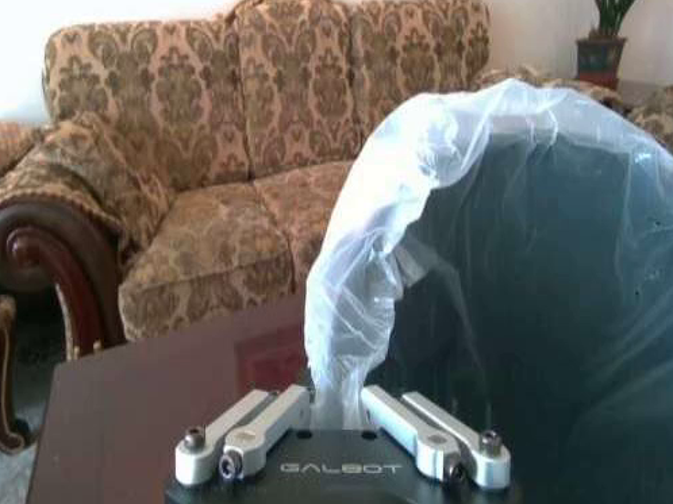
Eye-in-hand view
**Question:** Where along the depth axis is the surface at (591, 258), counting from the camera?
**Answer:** Roughly 29.2 centimeters from the viewpoint.

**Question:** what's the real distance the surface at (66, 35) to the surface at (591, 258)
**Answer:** About 181.3 centimeters.

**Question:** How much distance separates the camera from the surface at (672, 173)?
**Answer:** Maybe 26.4 centimeters.

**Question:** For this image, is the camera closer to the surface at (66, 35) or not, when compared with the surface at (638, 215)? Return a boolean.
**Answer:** false

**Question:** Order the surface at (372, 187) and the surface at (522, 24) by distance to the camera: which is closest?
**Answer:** Looks like the surface at (372, 187).

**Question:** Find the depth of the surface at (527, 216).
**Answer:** Depth: 29.0 centimeters.

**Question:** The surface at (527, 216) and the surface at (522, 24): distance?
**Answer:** I get 274.0 centimeters.

